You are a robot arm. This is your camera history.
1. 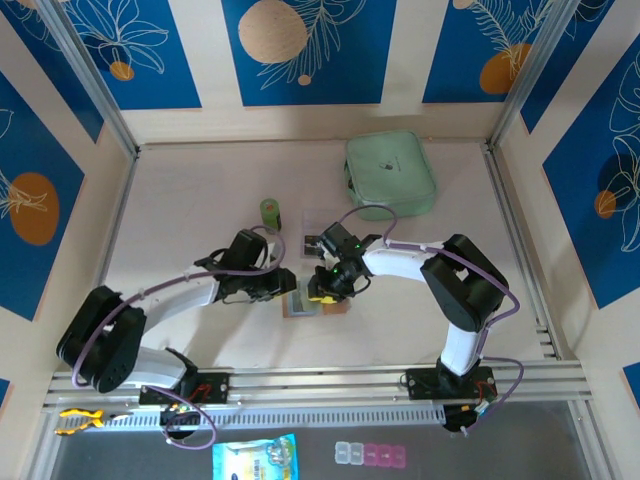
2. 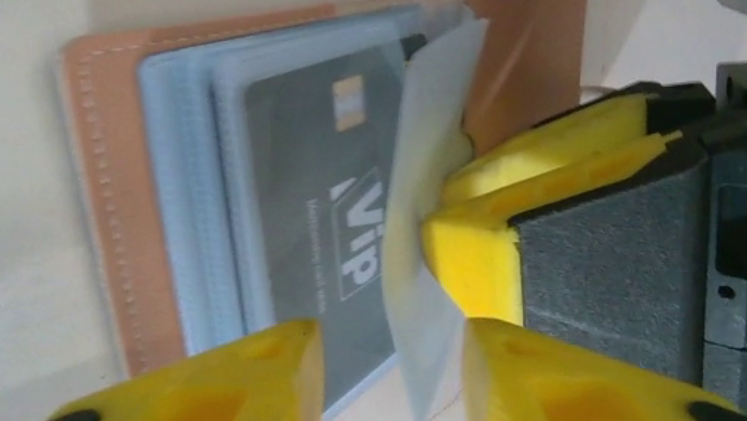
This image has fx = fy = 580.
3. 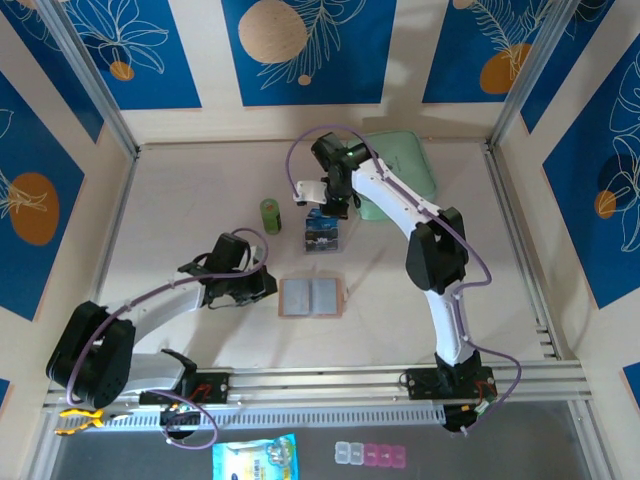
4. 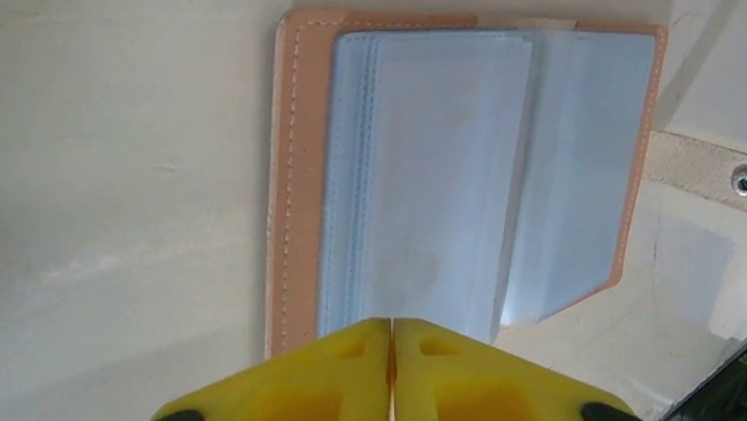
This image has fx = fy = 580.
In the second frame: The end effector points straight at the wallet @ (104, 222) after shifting 55 millimetres left and 10 millimetres up.
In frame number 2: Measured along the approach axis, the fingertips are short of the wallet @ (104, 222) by 21 millimetres.
